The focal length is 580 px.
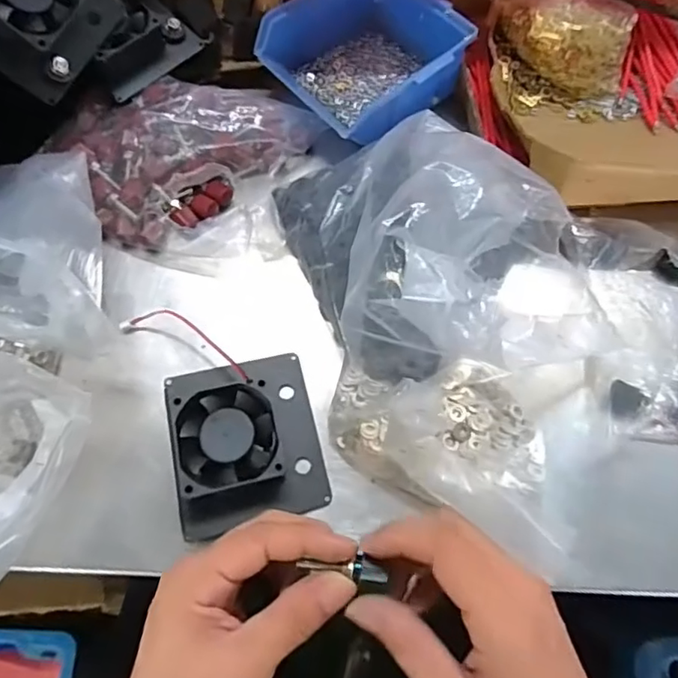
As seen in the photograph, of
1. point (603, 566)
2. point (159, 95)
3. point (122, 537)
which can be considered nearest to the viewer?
point (603, 566)

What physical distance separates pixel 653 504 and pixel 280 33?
42.5 centimetres

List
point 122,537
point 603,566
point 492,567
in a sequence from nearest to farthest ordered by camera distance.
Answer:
1. point 492,567
2. point 603,566
3. point 122,537

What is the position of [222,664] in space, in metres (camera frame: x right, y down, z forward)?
(-0.049, 0.135, 0.260)

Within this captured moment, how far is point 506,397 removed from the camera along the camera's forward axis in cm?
37.7

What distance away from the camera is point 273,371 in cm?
39.0

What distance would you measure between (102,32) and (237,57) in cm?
11.3

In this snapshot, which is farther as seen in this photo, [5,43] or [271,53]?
[271,53]

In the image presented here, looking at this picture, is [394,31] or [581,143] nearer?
[581,143]

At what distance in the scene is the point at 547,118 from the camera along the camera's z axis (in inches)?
17.69

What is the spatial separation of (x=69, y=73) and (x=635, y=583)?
0.478 meters

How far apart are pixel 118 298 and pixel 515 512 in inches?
11.60

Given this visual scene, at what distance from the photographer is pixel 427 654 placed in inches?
10.52

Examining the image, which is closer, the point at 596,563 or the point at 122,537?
the point at 596,563

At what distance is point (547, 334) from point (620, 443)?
99 mm

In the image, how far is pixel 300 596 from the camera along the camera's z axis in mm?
277

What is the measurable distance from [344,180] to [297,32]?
6.20 inches

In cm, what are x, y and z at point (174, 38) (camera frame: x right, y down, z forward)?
(-13.4, -24.4, 44.0)

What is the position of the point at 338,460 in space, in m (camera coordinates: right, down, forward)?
(-0.001, 0.074, 0.372)

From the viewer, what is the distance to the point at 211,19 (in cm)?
45.4

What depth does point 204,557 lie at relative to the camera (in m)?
0.281

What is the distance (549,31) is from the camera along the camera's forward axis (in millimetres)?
421

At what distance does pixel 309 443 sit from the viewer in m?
0.376
